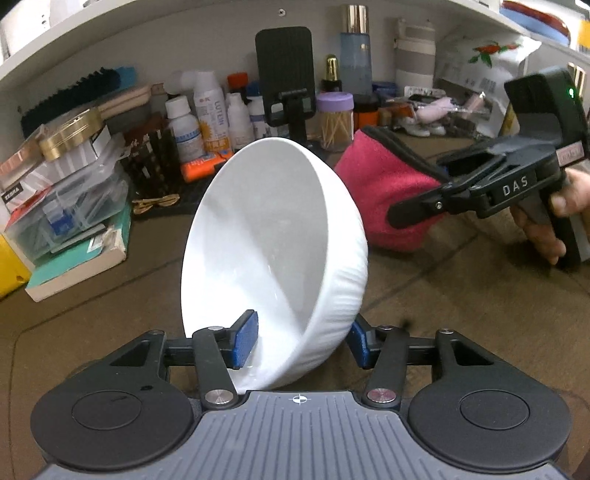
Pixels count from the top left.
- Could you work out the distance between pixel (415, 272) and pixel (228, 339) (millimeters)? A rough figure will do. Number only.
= 153
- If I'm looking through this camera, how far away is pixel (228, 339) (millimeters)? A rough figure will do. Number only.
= 98
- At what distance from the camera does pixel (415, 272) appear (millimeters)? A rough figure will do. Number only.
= 197
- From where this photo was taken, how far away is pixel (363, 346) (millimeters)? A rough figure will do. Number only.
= 99
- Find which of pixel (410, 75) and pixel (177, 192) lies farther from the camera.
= pixel (410, 75)
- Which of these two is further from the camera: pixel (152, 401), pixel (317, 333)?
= pixel (317, 333)
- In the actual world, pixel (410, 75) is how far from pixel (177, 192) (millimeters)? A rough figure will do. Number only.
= 431
